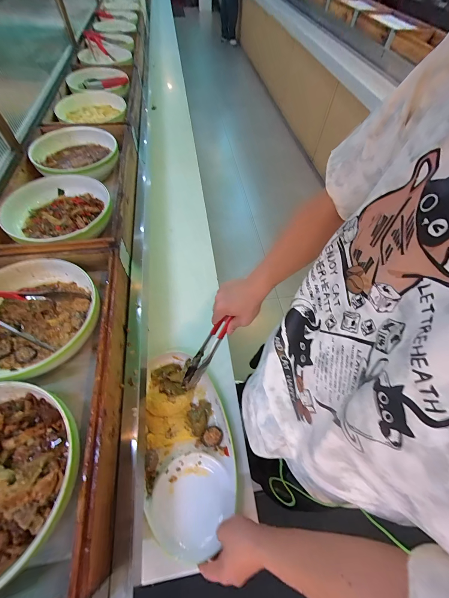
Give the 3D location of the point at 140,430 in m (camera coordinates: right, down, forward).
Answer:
(-0.174, 0.273, 0.509)

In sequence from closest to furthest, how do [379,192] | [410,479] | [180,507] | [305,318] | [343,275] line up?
[410,479], [379,192], [343,275], [305,318], [180,507]

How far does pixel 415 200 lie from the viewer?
7.23 inches

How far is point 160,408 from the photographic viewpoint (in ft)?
1.728

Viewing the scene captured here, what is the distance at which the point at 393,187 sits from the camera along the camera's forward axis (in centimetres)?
20.4

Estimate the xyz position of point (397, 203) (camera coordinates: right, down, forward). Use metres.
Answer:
(0.140, -0.077, 0.198)

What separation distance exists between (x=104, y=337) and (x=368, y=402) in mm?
401

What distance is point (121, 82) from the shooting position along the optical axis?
0.950m

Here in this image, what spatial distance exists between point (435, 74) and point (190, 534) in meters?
0.691

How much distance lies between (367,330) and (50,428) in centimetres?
45.4

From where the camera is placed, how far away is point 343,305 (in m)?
0.250

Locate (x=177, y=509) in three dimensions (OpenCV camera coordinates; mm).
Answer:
(-90, 406, 472)

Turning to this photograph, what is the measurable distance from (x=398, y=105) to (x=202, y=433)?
1.946 ft

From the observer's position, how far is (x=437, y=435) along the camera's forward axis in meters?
0.147

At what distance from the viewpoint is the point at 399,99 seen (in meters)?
0.261

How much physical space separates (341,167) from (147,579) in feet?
2.359

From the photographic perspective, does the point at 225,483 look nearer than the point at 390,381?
No

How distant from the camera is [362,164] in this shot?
0.307 metres

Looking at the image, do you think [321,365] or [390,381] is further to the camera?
[321,365]

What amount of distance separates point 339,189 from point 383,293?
210mm

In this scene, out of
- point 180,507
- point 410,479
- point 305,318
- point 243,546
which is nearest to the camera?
point 410,479

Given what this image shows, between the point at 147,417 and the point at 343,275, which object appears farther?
the point at 147,417

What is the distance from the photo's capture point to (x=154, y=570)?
0.418 metres
